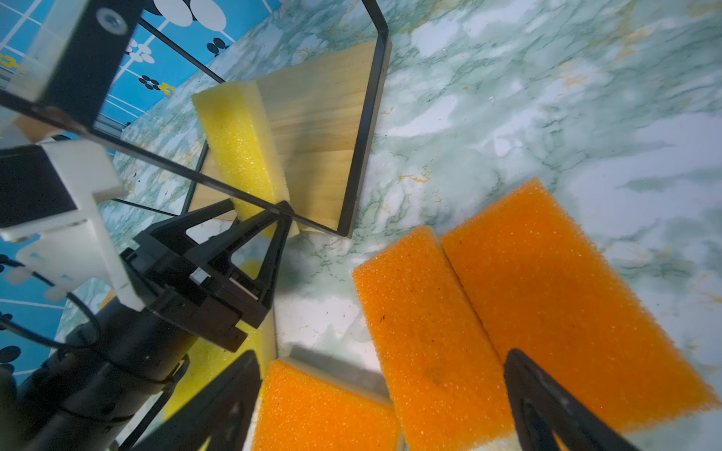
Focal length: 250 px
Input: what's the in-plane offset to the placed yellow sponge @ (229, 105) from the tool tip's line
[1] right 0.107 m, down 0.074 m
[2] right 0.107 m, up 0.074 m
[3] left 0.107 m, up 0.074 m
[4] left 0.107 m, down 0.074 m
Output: 3
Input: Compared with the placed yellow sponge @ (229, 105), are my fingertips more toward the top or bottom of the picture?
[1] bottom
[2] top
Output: 1
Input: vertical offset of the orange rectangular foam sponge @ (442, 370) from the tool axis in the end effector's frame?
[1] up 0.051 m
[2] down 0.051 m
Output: 2
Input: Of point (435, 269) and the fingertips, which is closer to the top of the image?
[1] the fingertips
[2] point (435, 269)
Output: 2
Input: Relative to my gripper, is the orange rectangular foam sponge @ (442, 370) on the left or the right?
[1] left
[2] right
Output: 2
